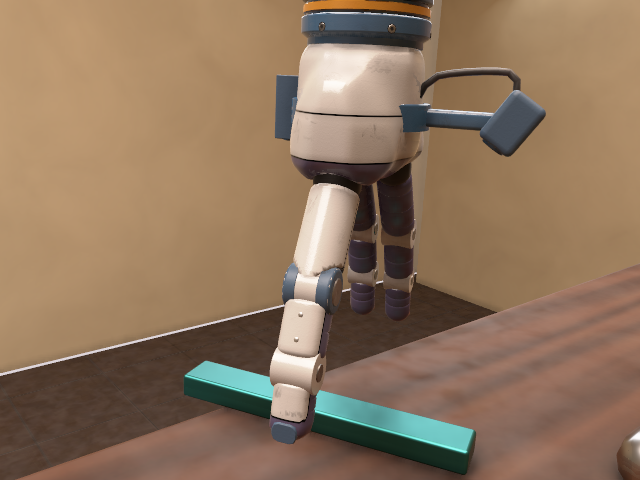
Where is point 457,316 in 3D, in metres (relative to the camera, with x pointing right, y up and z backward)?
(0.664, -0.370, -2.959)

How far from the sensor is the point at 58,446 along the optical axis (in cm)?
180.4

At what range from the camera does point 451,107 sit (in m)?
3.091

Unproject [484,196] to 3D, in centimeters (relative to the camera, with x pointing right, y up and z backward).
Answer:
(80.8, 21.4, -300.8)

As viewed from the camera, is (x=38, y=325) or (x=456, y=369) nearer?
(x=456, y=369)

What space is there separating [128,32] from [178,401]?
132.7cm

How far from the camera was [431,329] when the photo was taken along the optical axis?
2.789 m

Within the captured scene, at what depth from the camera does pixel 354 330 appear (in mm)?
2736

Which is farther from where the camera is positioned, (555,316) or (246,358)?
(246,358)

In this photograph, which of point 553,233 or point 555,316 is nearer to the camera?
point 555,316

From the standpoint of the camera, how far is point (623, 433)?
35.2 cm

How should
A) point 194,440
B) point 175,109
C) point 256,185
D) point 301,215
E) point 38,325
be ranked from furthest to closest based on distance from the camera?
point 301,215
point 256,185
point 175,109
point 38,325
point 194,440

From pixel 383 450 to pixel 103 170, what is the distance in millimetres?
2163

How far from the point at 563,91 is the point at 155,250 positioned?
6.069 feet

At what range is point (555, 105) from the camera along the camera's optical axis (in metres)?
2.665

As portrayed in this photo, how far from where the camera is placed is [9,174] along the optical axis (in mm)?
2078

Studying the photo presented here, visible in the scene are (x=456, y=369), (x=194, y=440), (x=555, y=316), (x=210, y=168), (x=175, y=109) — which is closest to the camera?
(x=194, y=440)

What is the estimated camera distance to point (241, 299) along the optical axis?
2.830m

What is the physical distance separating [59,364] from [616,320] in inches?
86.36

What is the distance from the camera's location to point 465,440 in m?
0.312

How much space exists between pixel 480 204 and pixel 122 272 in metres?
1.717

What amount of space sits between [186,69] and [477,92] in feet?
4.604

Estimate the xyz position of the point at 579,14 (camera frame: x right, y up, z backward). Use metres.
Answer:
(1.073, 0.933, -2.533)
